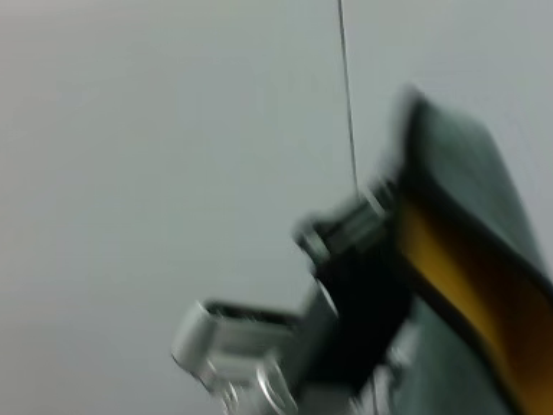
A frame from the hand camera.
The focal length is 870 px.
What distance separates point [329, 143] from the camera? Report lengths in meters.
The camera is 0.814m from point [329, 143].
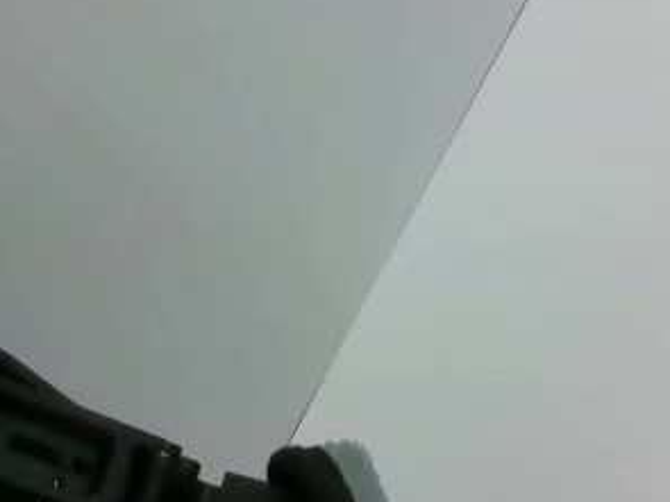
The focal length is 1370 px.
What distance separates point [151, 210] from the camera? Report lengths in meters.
The camera is 0.756m from point [151, 210].
